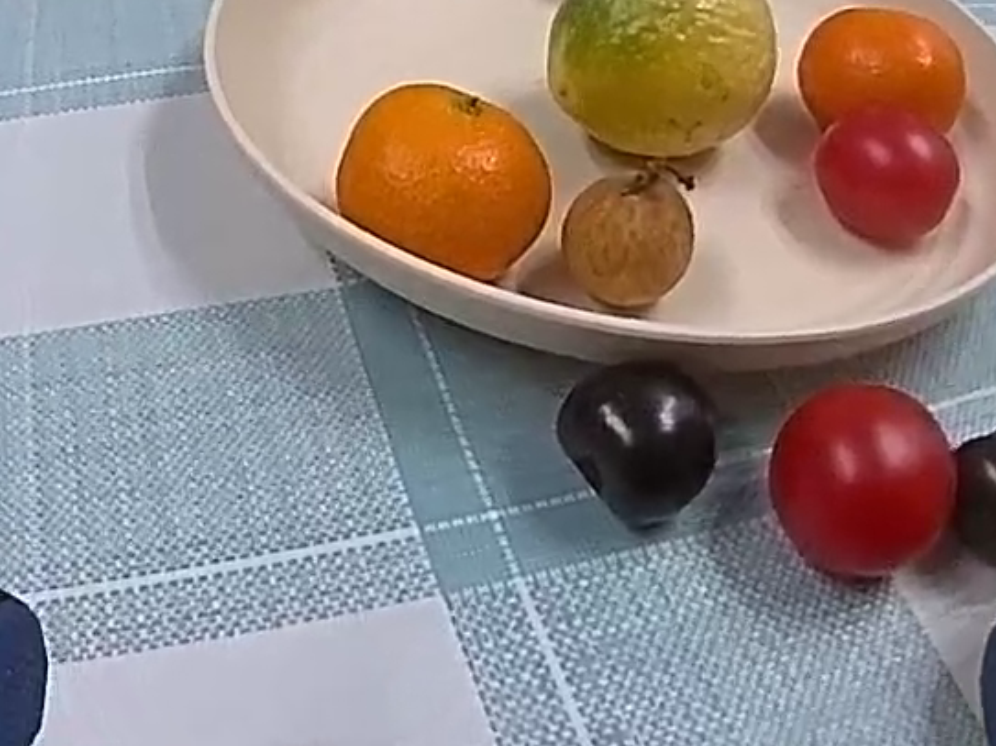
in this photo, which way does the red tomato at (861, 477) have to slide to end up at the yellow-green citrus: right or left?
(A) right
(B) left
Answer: B
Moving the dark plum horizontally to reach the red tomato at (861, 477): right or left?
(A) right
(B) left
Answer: A
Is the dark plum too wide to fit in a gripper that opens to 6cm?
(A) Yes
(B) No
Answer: B
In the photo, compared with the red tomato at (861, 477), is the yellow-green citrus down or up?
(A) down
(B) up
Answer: B
